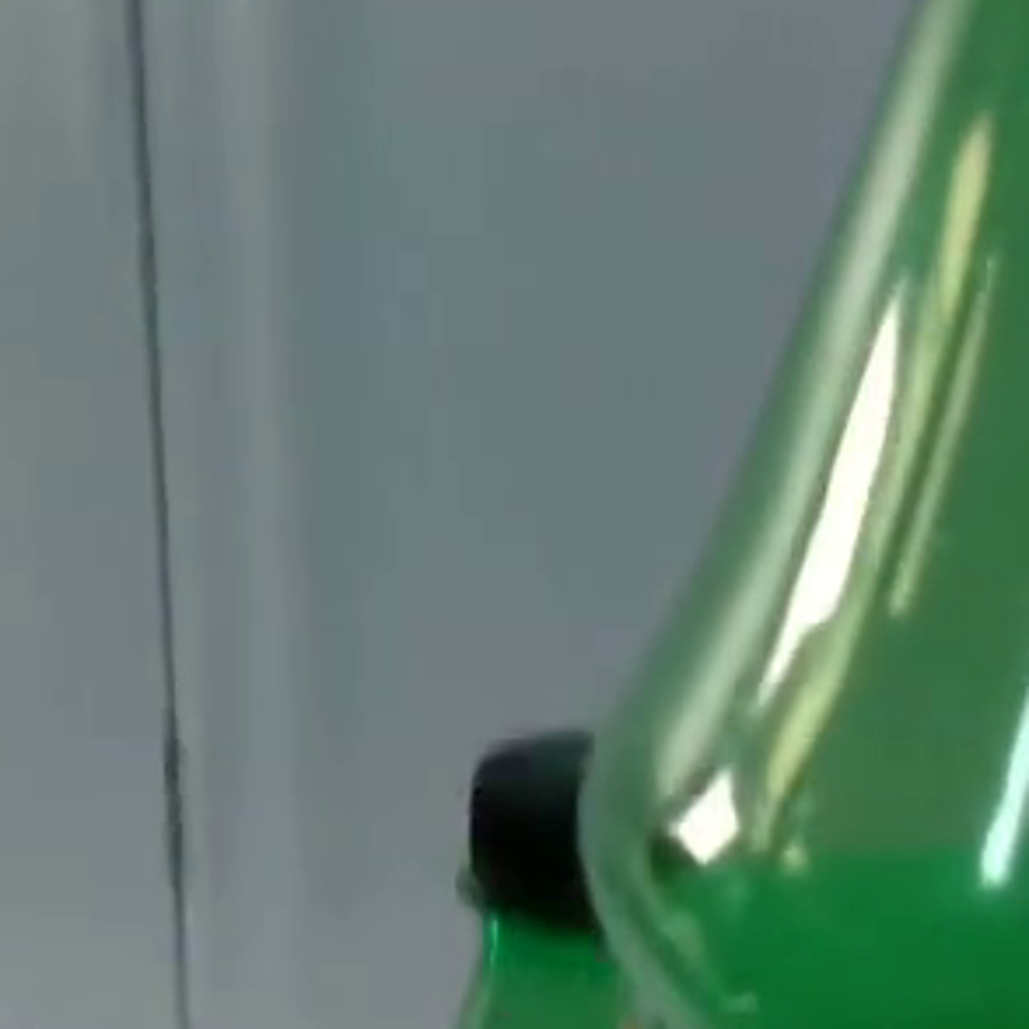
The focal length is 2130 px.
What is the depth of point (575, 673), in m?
0.472
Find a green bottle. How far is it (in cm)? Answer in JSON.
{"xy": [544, 999], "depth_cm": 24.7}
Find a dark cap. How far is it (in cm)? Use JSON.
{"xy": [526, 869], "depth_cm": 24.5}
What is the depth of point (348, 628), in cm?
51.8
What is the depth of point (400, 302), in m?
0.485
